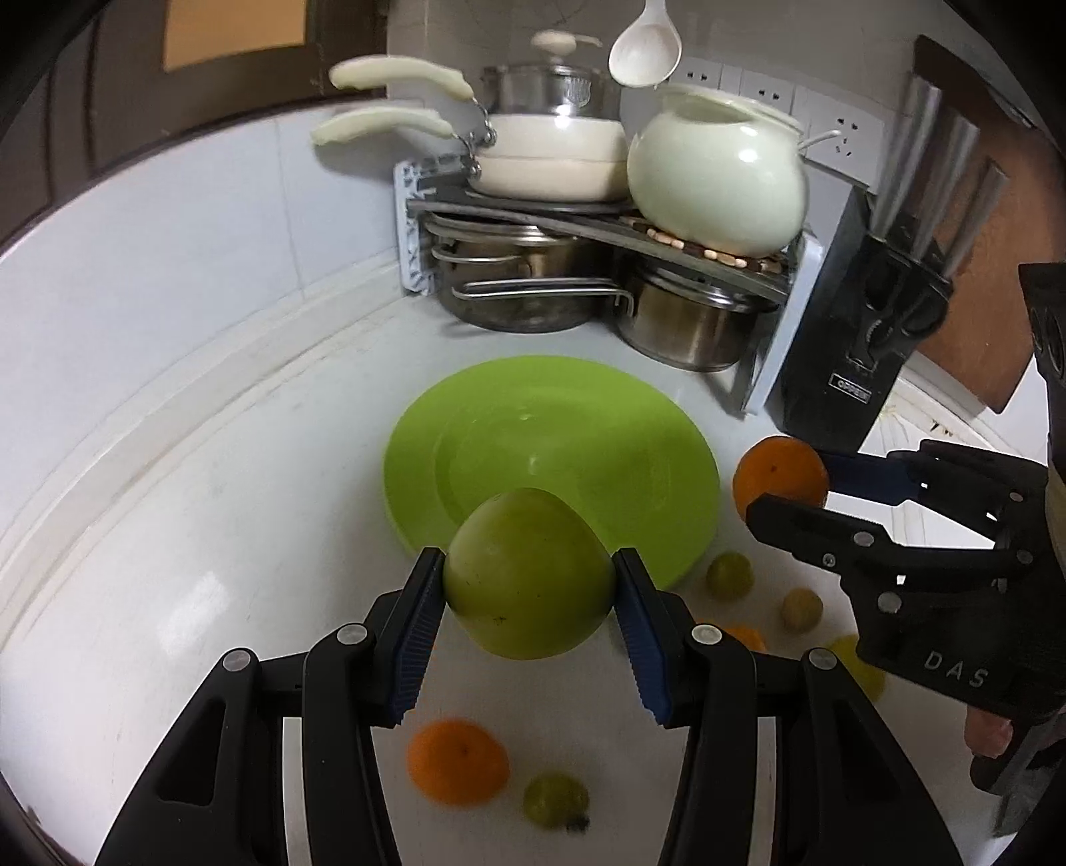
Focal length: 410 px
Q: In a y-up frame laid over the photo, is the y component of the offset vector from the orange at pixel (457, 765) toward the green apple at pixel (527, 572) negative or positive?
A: Positive
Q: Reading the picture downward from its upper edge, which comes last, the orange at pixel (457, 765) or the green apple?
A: The orange
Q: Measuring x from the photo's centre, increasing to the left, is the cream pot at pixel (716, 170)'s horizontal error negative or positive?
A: Negative
